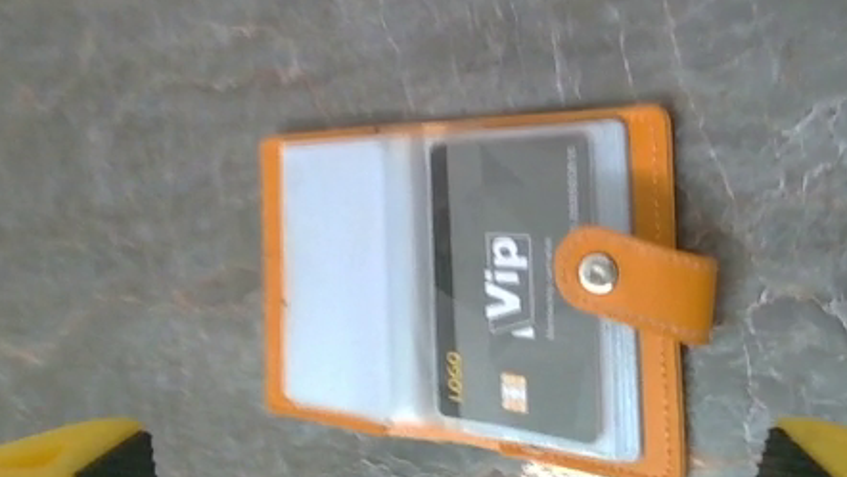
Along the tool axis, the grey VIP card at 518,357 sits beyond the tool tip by 10.6 centimetres.
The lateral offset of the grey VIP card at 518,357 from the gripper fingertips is 1.9 centimetres to the right.
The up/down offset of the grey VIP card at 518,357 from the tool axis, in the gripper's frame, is 7.4 centimetres down.
